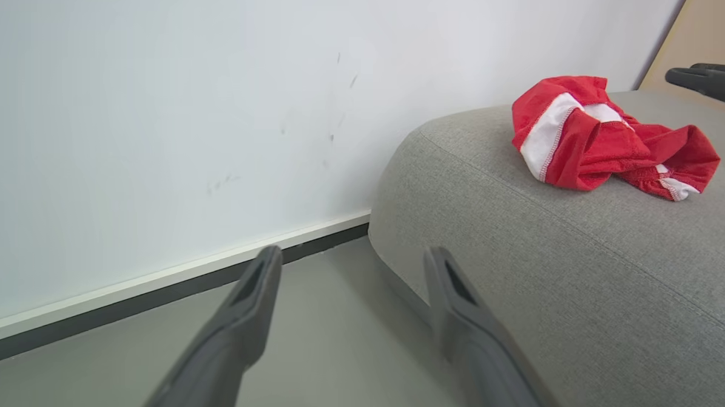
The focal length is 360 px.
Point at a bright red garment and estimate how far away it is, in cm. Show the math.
Location: (584, 142)
Endpoints: (514, 125), (712, 147)
Apparent span = √((712 − 514)² + (147 − 125)²) = 199 px
Actual span ≈ 21.1 cm
Distance from the camera = focal length × actual span ÷ apparent span = 360 × 21.1 ÷ 199 = 38.2 cm
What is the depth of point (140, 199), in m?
0.47
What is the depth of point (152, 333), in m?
0.55
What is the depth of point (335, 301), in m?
0.66
